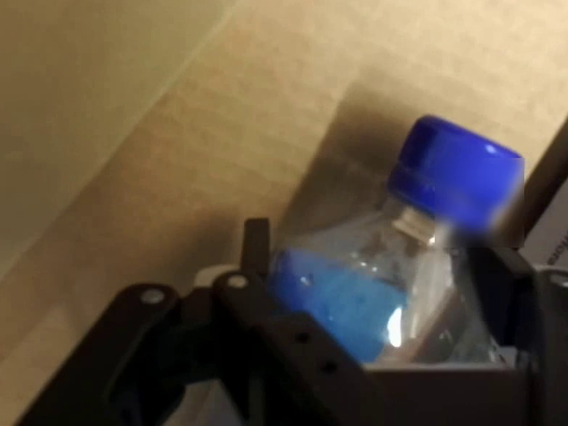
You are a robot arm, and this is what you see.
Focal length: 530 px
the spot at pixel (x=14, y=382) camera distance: 0.199 meters.
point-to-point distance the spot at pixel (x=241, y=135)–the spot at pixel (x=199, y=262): 0.048 meters.
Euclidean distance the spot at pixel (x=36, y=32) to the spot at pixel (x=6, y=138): 0.029 meters.
